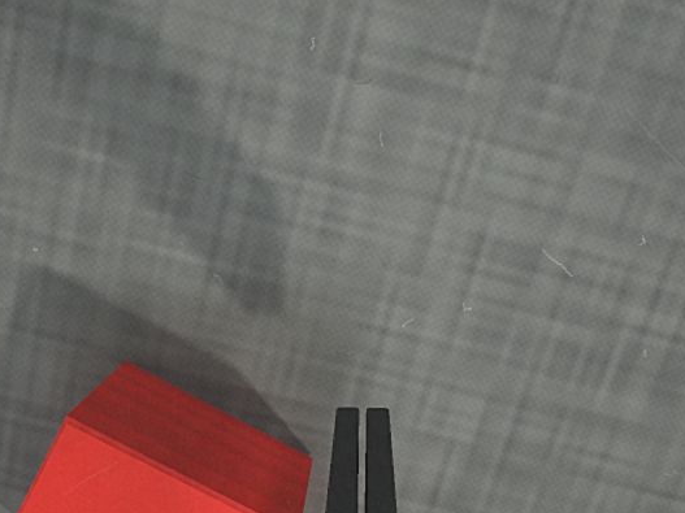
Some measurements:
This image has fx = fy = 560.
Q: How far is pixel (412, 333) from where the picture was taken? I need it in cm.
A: 11.9cm
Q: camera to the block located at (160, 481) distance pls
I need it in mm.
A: 100mm
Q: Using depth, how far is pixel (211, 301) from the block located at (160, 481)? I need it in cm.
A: 3.6cm
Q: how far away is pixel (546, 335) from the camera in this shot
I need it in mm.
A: 118mm
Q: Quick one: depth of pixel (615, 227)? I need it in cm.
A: 11.2cm
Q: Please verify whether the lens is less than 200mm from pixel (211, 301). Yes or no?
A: yes
